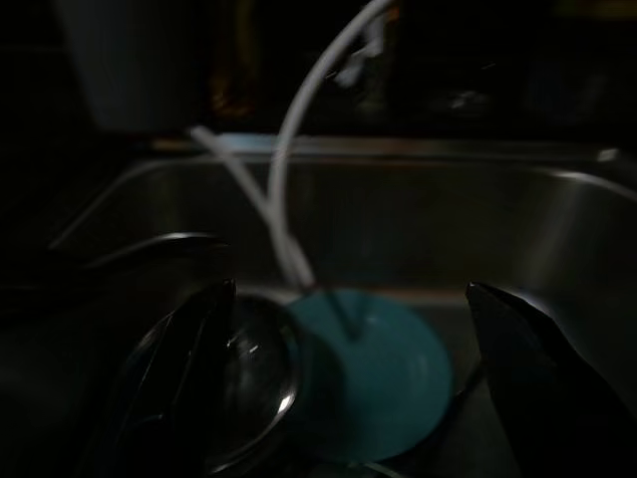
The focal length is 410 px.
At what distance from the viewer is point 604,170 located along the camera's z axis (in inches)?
17.19

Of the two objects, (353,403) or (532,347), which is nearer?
(532,347)

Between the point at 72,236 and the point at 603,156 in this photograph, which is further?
the point at 603,156

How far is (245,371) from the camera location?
0.40 m

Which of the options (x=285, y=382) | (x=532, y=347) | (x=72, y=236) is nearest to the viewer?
(x=532, y=347)

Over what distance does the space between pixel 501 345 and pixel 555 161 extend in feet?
1.44

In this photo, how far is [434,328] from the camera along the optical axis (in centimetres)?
50.5

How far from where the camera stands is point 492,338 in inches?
3.75

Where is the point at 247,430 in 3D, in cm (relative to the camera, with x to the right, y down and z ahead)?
(-6.2, 16.6, 35.3)

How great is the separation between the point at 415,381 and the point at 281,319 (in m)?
0.17

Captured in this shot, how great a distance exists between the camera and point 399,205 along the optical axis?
1.541ft

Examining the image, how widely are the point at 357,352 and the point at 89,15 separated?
434 millimetres

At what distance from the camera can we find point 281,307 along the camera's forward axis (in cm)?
41.2

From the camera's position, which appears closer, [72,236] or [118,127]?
[72,236]

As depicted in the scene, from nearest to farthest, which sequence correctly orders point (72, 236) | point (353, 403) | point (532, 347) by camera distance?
point (532, 347) → point (72, 236) → point (353, 403)

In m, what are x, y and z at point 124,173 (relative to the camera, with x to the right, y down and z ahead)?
(-0.198, -0.067, 0.411)

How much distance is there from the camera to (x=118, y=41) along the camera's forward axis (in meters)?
0.36

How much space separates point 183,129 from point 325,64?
18.2 cm

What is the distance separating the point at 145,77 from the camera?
0.38 metres

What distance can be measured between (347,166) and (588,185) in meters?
0.26

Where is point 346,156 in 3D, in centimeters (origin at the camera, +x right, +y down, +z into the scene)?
(3.1, -9.2, 44.9)

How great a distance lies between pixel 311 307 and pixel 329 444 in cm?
17.5

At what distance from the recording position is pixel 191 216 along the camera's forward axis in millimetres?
460
